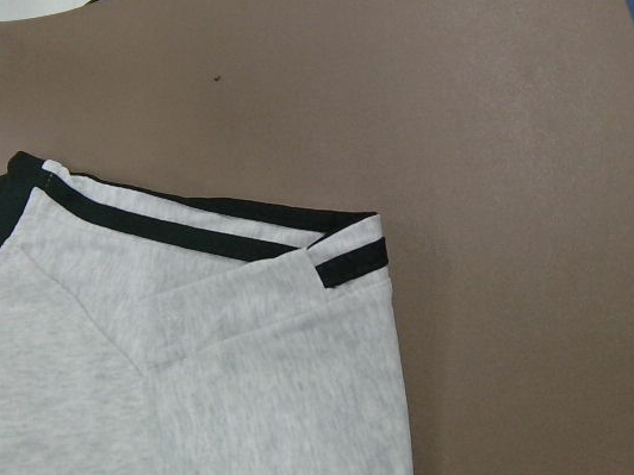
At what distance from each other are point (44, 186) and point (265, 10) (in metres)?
0.156

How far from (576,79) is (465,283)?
0.111 meters

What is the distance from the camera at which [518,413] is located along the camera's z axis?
0.221m

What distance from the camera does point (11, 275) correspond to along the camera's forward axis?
304mm

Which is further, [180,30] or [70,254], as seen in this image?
[180,30]

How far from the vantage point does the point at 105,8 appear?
343mm

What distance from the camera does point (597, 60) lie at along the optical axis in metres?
0.252

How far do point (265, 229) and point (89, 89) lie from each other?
14.9 centimetres

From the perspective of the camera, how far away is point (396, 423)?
0.229 metres

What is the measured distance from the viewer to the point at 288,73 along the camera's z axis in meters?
0.296

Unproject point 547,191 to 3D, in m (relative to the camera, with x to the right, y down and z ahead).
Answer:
(0.103, -0.021, 0.242)

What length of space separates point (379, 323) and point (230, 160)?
0.397 ft

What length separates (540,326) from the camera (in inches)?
8.97

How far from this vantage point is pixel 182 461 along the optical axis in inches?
9.79

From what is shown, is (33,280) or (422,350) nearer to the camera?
(422,350)

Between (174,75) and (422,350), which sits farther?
(174,75)

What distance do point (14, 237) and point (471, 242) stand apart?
24.3 cm

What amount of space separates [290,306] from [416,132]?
0.104 metres

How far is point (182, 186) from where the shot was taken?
295mm

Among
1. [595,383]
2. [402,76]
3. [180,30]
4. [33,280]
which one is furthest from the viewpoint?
[180,30]

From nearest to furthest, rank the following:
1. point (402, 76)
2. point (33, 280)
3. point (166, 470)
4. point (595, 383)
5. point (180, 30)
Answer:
point (595, 383), point (166, 470), point (402, 76), point (33, 280), point (180, 30)

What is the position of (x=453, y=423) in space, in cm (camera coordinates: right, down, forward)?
(5.6, 7.7, 22.8)

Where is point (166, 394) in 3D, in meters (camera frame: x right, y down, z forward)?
(-0.069, 0.073, 0.260)
